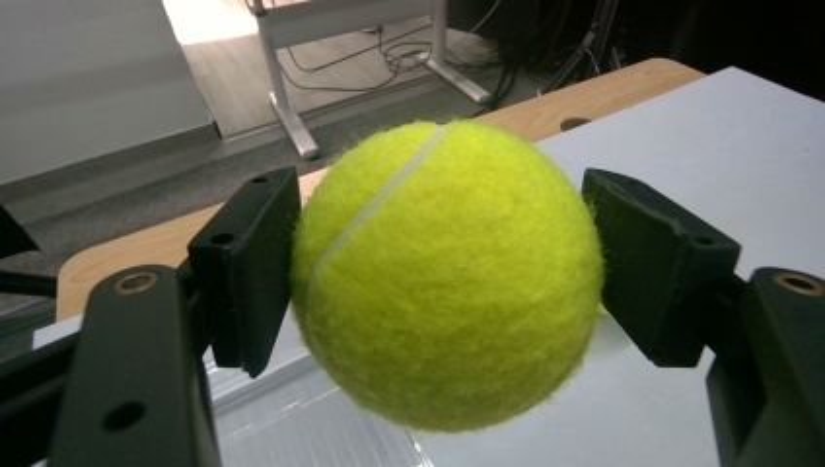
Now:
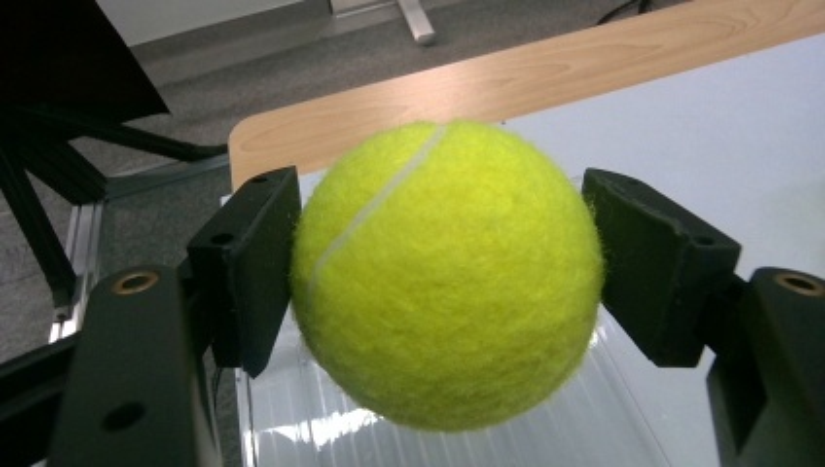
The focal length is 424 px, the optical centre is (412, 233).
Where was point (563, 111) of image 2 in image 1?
hidden
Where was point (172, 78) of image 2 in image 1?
[47, 213]
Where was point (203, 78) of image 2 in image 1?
[84, 210]
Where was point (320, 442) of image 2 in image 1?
out of view
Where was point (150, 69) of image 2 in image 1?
[22, 206]
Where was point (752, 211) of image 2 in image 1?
hidden
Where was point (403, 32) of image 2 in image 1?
[290, 149]
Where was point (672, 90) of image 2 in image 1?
hidden
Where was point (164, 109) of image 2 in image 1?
[33, 247]
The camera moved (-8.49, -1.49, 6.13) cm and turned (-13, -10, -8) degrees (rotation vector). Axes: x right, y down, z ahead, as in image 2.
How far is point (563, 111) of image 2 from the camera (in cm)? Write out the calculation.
In image 1: hidden, so can't triangulate
Estimated depth ≈ 30.3 cm
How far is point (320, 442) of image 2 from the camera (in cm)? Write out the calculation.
In image 1: out of view, so can't triangulate
Estimated depth ≈ 19.4 cm
